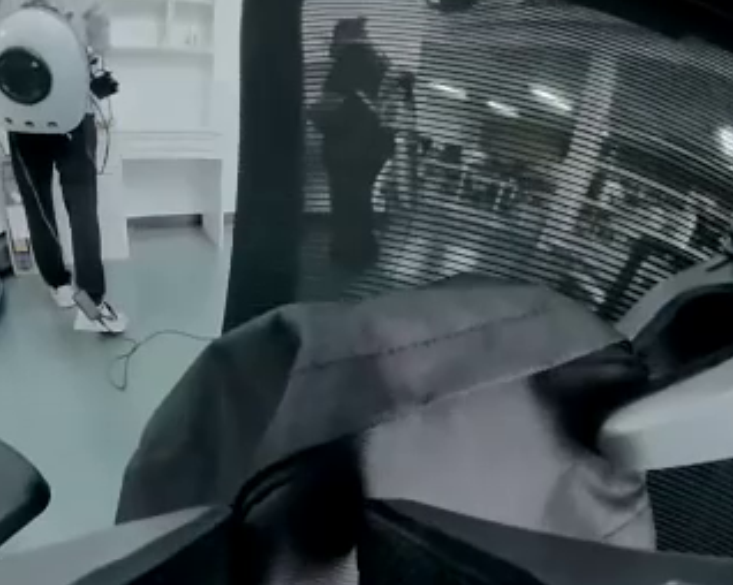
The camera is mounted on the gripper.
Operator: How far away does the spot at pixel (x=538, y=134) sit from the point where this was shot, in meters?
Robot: around 0.198 m
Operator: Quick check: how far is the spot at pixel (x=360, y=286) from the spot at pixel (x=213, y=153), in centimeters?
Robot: around 199.8 cm
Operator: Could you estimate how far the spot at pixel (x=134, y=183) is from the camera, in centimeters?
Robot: around 193.5 cm
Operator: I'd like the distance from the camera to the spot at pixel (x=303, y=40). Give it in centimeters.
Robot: around 21.3 cm
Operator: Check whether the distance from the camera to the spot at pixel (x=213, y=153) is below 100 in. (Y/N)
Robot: Y
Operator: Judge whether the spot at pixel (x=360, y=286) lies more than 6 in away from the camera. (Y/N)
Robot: Y
